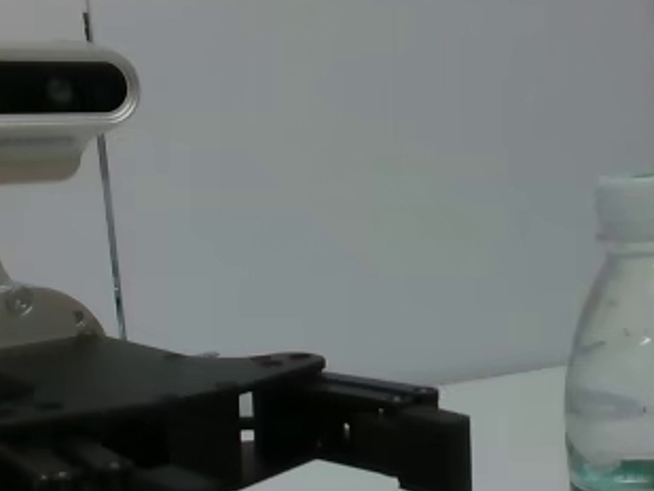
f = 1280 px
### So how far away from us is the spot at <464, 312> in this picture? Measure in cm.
90.0

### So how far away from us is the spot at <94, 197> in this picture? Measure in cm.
82.0

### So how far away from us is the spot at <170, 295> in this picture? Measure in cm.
84.2

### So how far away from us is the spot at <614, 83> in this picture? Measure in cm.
90.6

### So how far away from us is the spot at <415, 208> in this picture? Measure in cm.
88.0

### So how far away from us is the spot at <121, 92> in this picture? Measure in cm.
38.4

